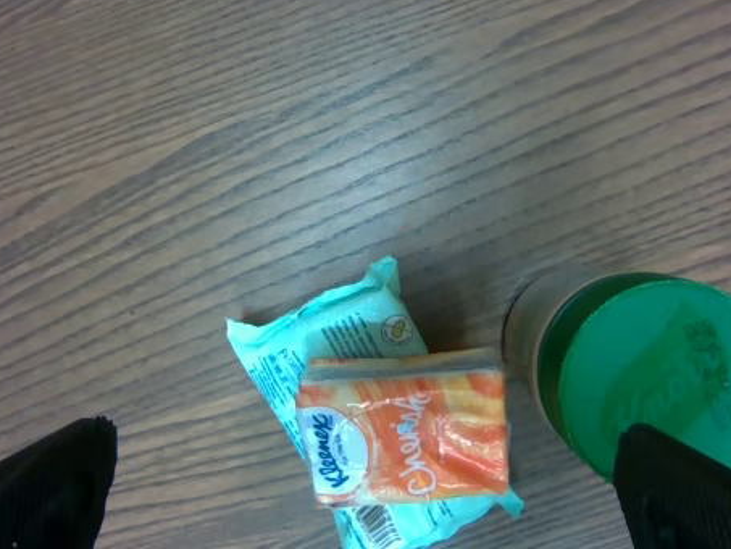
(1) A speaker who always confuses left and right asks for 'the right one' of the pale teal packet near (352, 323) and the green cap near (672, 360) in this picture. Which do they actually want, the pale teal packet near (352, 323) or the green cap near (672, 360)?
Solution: The pale teal packet.
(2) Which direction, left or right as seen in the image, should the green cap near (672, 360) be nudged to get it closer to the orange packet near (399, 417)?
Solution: Left.
